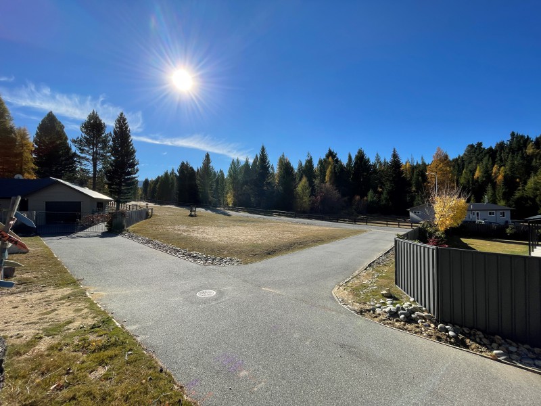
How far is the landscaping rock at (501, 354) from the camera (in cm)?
444.5
